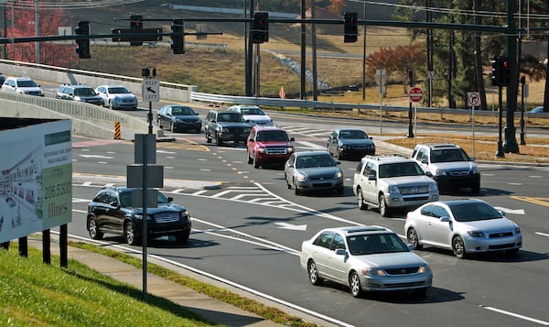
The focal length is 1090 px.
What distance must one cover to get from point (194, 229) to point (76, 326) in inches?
725

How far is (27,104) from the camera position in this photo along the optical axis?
67.1 metres

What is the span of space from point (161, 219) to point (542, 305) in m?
11.6

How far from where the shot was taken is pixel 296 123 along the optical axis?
69750mm

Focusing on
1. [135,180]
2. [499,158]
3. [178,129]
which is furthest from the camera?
[178,129]

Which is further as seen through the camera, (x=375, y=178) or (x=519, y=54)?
(x=519, y=54)

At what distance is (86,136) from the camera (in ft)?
207

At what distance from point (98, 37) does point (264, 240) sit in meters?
16.2

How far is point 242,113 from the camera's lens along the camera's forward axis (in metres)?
60.2

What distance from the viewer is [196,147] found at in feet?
185

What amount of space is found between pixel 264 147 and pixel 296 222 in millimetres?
14784

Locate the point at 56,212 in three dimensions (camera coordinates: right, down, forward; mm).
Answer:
(-4174, 928, 20844)

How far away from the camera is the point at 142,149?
19219 mm

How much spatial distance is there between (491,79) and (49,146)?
30.7 meters

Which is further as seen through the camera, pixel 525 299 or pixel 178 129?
pixel 178 129

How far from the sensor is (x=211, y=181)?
4309 cm

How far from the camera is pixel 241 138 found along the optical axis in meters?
56.5

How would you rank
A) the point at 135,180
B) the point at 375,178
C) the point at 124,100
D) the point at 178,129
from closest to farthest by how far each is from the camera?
1. the point at 135,180
2. the point at 375,178
3. the point at 178,129
4. the point at 124,100

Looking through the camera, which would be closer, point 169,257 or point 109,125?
point 169,257

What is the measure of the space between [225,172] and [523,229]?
19.3 meters

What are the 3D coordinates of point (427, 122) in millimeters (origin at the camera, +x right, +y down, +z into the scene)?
(10213, -2744, 72625)

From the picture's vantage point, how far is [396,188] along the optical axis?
1251 inches

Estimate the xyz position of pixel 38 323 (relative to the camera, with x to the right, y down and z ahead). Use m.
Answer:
(-2.65, 1.80, 12.24)
